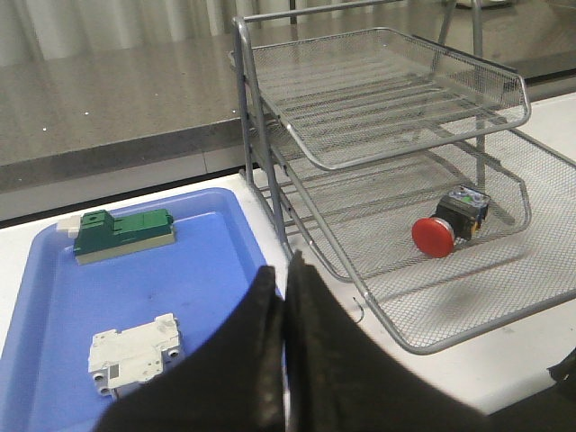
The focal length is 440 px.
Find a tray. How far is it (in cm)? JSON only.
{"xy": [363, 96], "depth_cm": 54.9}
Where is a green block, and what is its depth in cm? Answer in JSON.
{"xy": [106, 236], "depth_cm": 54.4}
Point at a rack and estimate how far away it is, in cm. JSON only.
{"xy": [366, 121], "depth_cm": 48.1}
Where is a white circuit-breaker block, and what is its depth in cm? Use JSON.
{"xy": [127, 357], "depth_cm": 38.2}
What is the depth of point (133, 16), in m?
1.12
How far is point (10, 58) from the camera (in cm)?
107.8
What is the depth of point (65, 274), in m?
0.54
